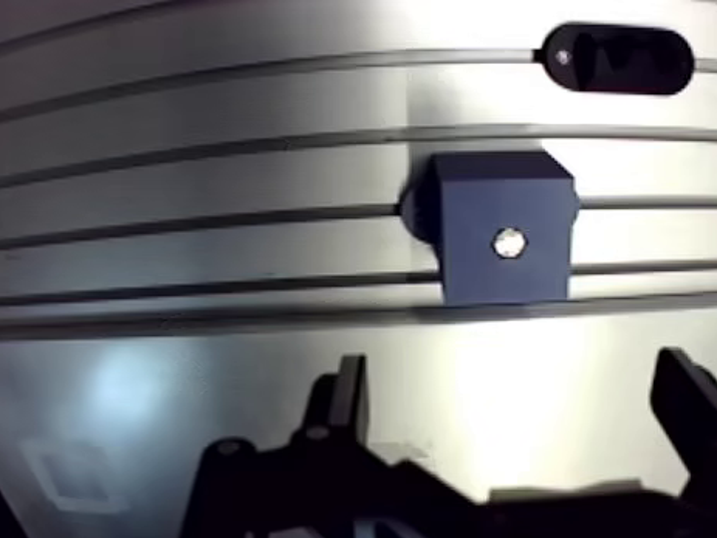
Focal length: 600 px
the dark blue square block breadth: 7 cm
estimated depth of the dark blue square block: 32 cm
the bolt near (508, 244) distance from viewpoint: 33 cm
